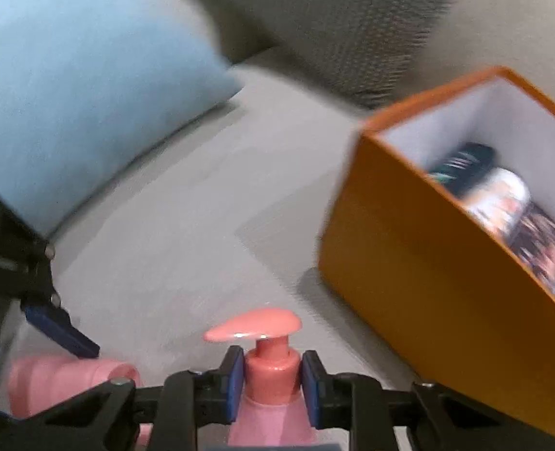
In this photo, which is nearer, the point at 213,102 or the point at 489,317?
the point at 489,317

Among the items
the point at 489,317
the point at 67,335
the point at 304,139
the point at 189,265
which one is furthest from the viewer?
the point at 304,139

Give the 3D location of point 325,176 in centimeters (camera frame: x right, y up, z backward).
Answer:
(3.8, 4.0, -28.9)

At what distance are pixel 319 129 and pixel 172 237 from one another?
16.4 centimetres

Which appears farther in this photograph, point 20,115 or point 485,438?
point 20,115

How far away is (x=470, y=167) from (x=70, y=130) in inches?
12.50

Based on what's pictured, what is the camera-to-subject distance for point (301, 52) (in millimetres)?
397

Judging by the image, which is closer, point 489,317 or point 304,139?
point 489,317

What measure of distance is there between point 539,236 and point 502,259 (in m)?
0.19

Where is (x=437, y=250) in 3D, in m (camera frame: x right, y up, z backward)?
(0.064, -0.009, -0.134)

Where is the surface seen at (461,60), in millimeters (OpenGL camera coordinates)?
(199, 189, -333)

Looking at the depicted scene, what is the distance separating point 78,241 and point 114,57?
0.15m

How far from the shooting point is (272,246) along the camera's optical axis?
9.88 inches

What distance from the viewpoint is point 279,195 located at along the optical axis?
10.95 inches

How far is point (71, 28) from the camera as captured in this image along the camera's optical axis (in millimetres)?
223

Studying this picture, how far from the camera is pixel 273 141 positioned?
1.029 ft

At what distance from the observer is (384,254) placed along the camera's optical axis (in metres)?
0.16

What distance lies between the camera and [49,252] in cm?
17.1

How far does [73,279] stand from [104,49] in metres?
0.18

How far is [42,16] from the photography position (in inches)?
8.23

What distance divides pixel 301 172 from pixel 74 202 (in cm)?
18.7

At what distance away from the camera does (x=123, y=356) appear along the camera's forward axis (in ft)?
0.67

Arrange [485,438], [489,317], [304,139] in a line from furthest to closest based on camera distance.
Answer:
[304,139], [489,317], [485,438]
